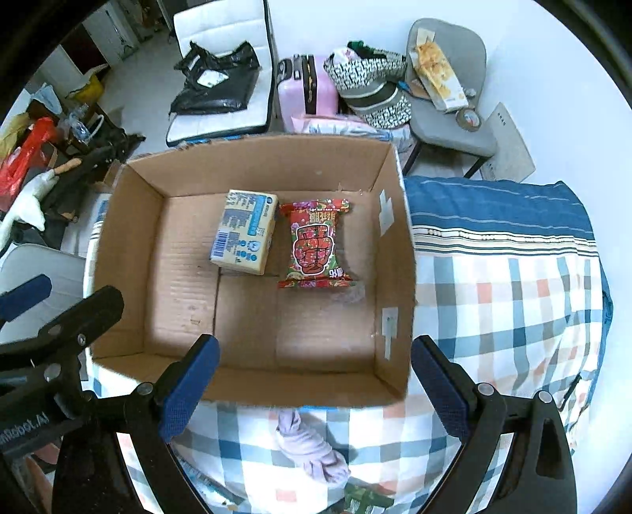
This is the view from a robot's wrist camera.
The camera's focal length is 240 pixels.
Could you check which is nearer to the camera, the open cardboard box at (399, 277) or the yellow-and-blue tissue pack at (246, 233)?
the open cardboard box
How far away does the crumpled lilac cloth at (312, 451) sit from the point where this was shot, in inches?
about 8.8 inches
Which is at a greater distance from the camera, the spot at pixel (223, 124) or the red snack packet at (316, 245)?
the spot at pixel (223, 124)
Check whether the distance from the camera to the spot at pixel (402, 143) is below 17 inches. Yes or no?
no
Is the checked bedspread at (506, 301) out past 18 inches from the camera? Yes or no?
no
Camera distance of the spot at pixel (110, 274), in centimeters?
about 22.3 centimeters
